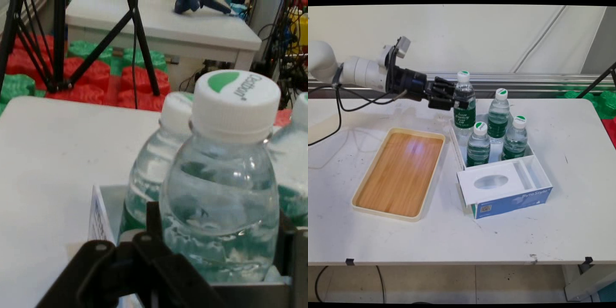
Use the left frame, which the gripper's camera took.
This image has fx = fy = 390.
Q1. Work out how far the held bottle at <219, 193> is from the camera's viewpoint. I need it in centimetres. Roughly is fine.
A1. 15 centimetres.

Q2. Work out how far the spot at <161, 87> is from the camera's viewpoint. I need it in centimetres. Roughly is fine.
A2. 93 centimetres.

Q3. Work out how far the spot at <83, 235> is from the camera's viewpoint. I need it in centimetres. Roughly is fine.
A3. 41 centimetres.

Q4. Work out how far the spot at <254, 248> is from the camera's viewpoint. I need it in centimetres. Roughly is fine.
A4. 16 centimetres.

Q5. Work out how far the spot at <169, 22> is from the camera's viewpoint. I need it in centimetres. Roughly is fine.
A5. 122 centimetres.

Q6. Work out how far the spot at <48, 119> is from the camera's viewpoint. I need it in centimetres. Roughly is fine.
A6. 61 centimetres.

